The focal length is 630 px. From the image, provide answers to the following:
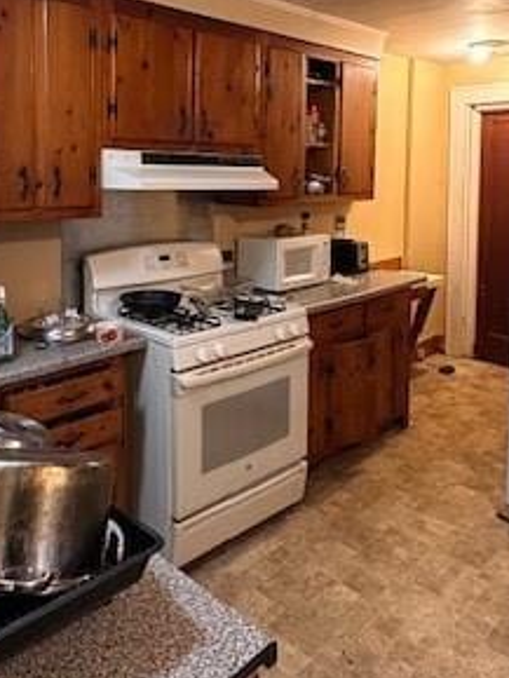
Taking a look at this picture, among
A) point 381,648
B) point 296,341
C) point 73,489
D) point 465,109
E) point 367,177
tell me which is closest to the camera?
point 73,489

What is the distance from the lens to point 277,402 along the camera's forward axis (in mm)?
2817

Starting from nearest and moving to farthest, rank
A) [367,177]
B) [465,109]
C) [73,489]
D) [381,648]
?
[73,489], [381,648], [367,177], [465,109]

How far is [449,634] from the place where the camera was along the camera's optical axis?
2.35 m

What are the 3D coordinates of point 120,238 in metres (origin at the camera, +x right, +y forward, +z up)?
(-0.62, 2.84, 0.48)

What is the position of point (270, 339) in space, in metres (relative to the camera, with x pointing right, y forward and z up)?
(0.07, 2.71, 0.03)

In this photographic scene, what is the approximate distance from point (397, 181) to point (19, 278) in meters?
2.97

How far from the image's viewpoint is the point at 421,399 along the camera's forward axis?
433 cm

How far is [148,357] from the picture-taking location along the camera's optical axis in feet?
8.09

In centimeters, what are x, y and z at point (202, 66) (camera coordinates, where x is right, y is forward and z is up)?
(-23, 263, 122)

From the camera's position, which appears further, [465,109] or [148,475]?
[465,109]

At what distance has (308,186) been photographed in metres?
3.42

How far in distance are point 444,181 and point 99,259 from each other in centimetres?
326

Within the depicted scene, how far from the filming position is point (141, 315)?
2.67 m

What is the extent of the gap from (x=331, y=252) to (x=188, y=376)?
1.53 meters

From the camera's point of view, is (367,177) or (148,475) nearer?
(148,475)

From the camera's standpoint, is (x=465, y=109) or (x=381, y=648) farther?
(x=465, y=109)

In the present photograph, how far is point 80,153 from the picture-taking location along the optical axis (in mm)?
2276

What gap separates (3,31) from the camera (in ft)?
6.42

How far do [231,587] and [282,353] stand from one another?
0.88 metres

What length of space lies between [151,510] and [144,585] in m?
1.57

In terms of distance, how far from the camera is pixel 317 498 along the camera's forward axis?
3144 mm

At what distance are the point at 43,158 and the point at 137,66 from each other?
58cm
